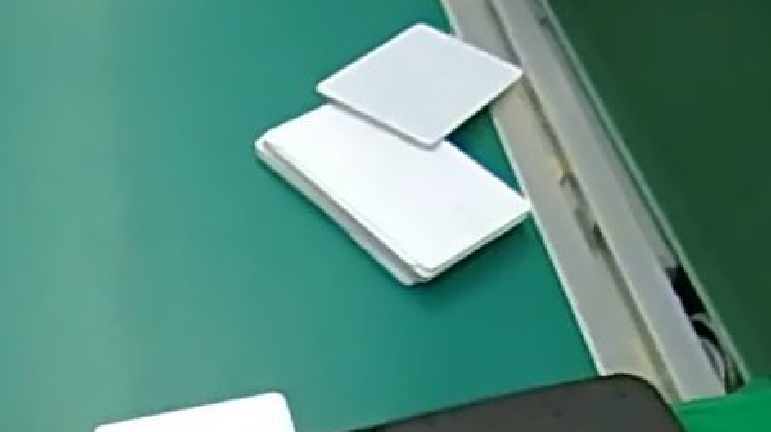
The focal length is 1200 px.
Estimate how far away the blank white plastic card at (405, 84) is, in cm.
49.8
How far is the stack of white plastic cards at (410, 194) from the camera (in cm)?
44.8
